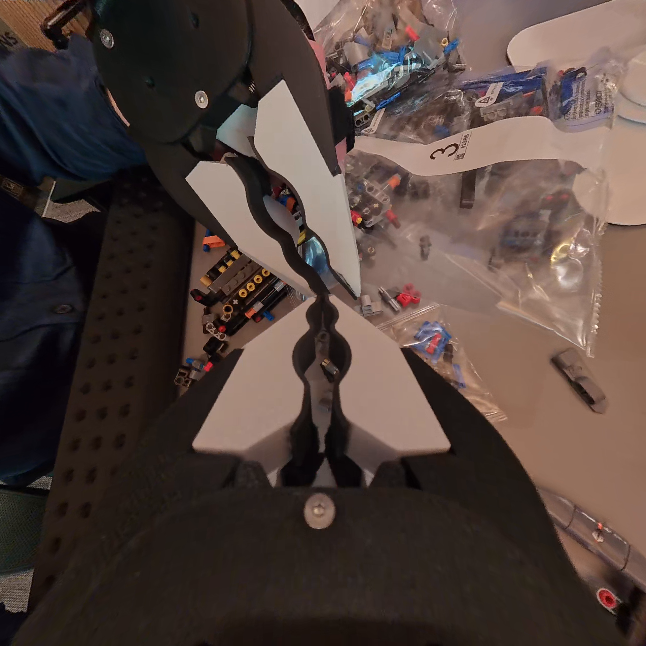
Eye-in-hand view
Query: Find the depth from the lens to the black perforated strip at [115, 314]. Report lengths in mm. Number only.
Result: 242
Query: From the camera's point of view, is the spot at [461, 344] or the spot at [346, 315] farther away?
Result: spot at [461, 344]
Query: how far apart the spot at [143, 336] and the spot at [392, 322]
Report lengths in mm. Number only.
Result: 203
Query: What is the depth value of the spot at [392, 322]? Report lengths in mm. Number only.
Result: 205
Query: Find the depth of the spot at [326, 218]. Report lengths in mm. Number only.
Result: 133
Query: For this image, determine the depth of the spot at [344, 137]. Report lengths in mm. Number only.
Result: 140
